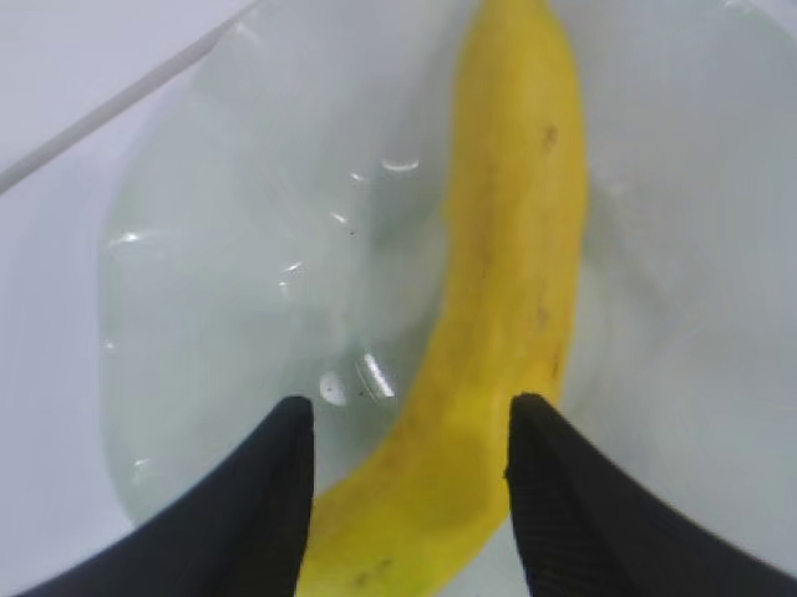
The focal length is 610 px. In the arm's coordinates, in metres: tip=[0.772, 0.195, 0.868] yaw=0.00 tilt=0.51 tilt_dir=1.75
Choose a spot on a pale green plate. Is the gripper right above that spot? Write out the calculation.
Pale green plate: pixel (238, 249)
Where the gripper would land: (420, 423)
Gap right in the picture: about -0.061 m
Gap up in the picture: about 0.049 m
Picture right, in the arm's axes = (cos(yaw), sin(yaw)) = (cos(0.00), sin(0.00)) = (1.000, 0.000)
Picture up, in the arm's axes = (-sin(yaw), cos(yaw)) = (0.000, 1.000)
Move = gap right * picture right + gap up * picture up = -0.061 * (1.000, 0.000) + 0.049 * (0.000, 1.000) = (-0.061, 0.049) m
Goal = tip + move = (0.772, 0.195) + (-0.061, 0.049) = (0.711, 0.244) m
Distance to move = sqrt((-0.061)^2 + 0.049^2) = 0.078 m
Lined up (within 0.02 m)? 0.078 >= 0.02, so no
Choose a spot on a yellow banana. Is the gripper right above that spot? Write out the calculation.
Yellow banana: pixel (517, 249)
Where the gripper would land: (420, 423)
Gap right in the picture: about 0.024 m
Gap up in the picture: about 0.043 m
Picture right, in the arm's axes = (cos(yaw), sin(yaw)) = (cos(0.00), sin(0.00)) = (1.000, 0.000)
Picture up, in the arm's axes = (-sin(yaw), cos(yaw)) = (0.000, 1.000)
Move = gap right * picture right + gap up * picture up = 0.024 * (1.000, 0.000) + 0.043 * (0.000, 1.000) = (0.024, 0.043) m
Goal = tip + move = (0.772, 0.195) + (0.024, 0.043) = (0.796, 0.238) m
Distance to move = sqrt(0.024^2 + 0.043^2) = 0.049 m
Lined up (within 0.02 m)? 0.049 >= 0.02, so no
